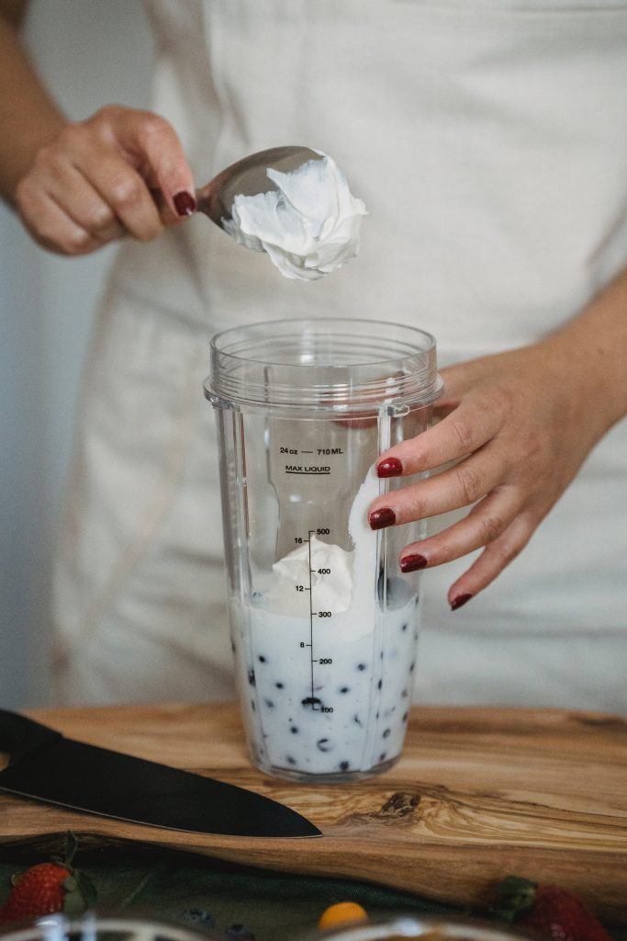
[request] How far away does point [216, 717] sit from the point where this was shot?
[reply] Roughly 70.6 centimeters from the viewpoint.
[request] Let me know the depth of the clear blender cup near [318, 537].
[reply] 62.7 centimeters, roughly.
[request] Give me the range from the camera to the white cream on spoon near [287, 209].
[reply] Close to 62.6 centimeters.
